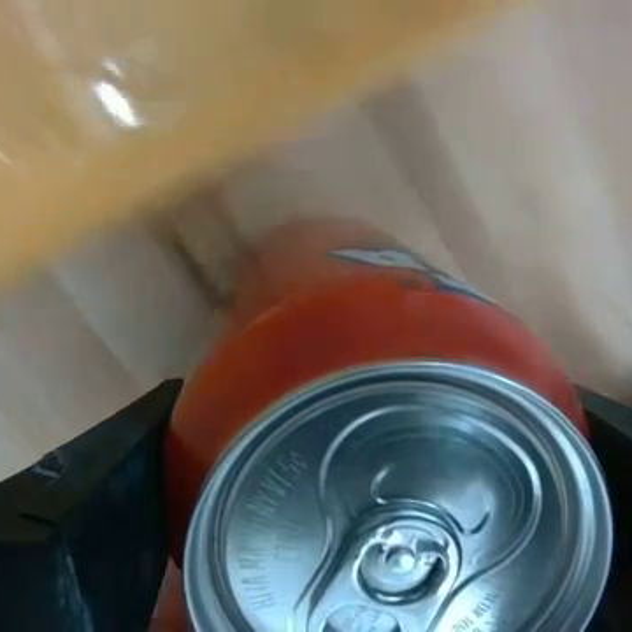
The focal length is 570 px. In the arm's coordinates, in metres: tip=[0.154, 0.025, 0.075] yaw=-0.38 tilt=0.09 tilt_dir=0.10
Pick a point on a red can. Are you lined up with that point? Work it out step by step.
Red can: at (371, 376)
Going straight down, the gripper lands at: (380, 413)
Gap right in the image: about -0.007 m
Gap up in the image: about 0.024 m
Image right, in the arm's axes = (cos(yaw), sin(yaw)) = (cos(-0.38), sin(-0.38)) = (0.929, -0.371)
Image up, in the arm's axes = (-sin(yaw), cos(yaw)) = (0.371, 0.929)
Move = gap right * image right + gap up * image up = -0.007 * (0.929, -0.371) + 0.024 * (0.371, 0.929) = (0.002, 0.025) m
New position = tip + move = (0.154, 0.025) + (0.002, 0.025) = (0.156, 0.050) m
Length of the move = sqrt(0.002^2 + 0.025^2) = 0.025 m
Lined up (within 0.02 m)? 0.025 >= 0.02, so no
